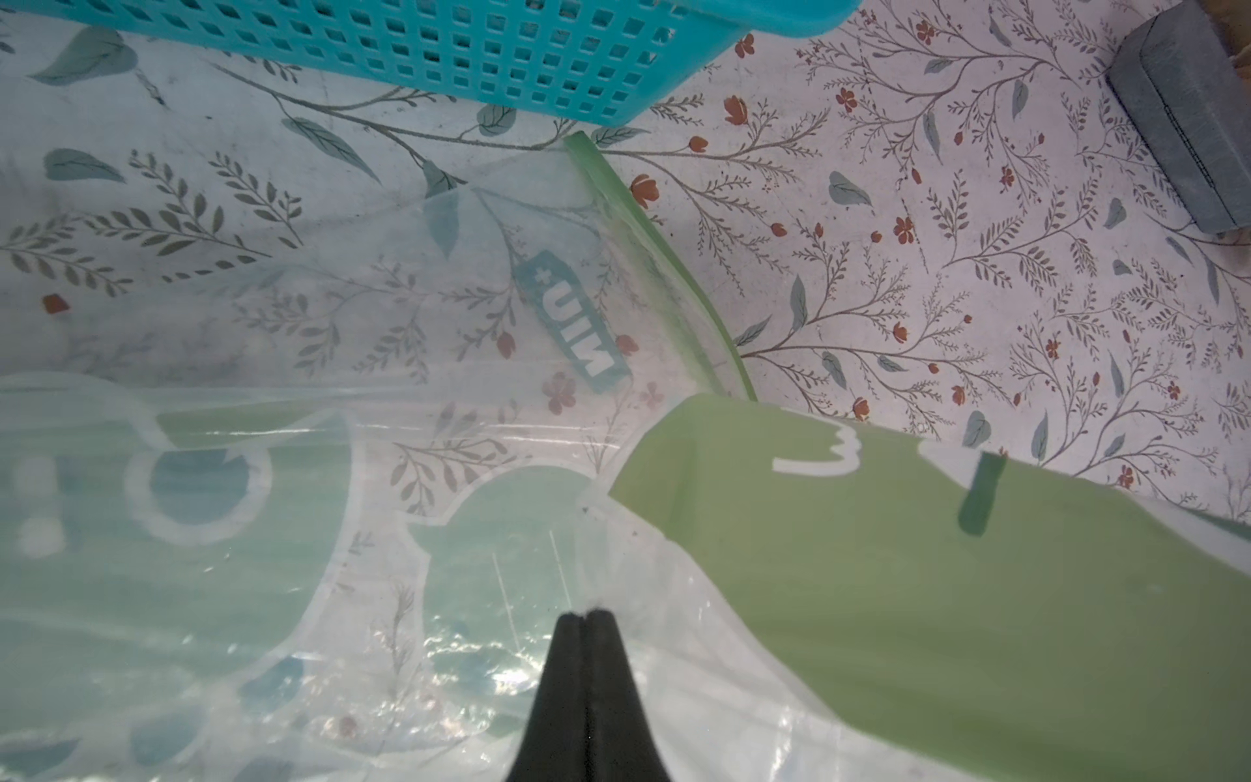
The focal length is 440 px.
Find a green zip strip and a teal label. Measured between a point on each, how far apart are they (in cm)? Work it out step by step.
Green zip strip: at (580, 144), depth ≈ 20.4 cm
Teal label: at (549, 283), depth ≈ 19.7 cm
Gap across the image ≈ 6.4 cm
Depth gap = 20.4 - 19.7 = 0.7 cm
Total distance = √(gap across the image² + depth gap²) = √(6.4² + 0.7²) = 6.4 cm
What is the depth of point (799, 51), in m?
0.244
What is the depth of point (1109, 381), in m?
0.291
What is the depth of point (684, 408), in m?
0.214
